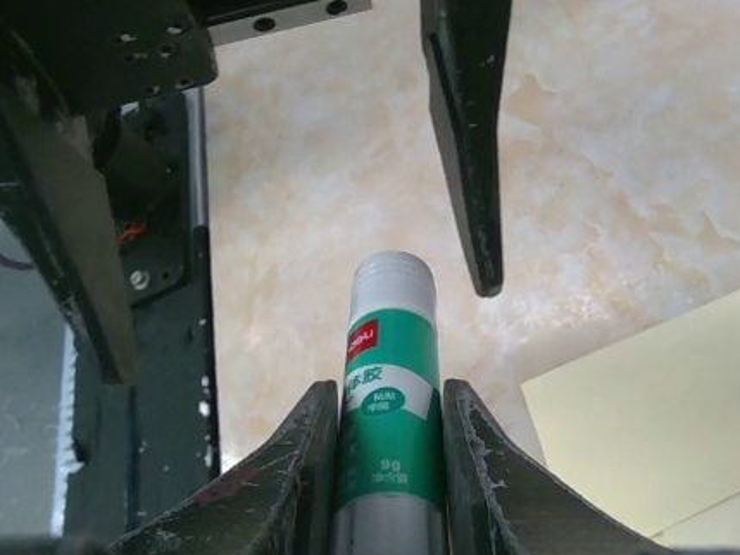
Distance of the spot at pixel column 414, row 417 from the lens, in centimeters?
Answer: 13.0 centimeters.
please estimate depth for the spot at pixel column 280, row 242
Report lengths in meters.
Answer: 0.507 meters.
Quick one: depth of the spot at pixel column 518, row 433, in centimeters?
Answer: It's roughly 36.6 centimeters from the lens.
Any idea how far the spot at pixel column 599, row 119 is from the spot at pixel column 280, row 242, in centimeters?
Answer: Straight line: 21.9 centimeters.
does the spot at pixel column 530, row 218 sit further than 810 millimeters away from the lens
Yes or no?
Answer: No
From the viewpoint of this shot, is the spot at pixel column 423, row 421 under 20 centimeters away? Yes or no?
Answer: Yes
